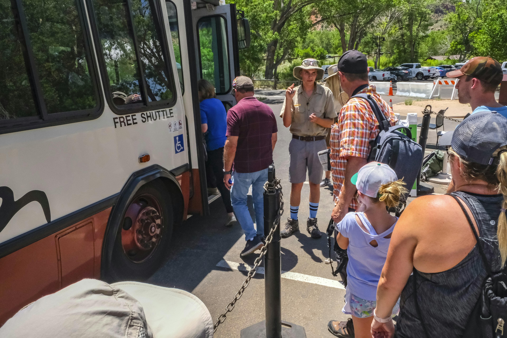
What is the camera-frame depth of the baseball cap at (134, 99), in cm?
321.1
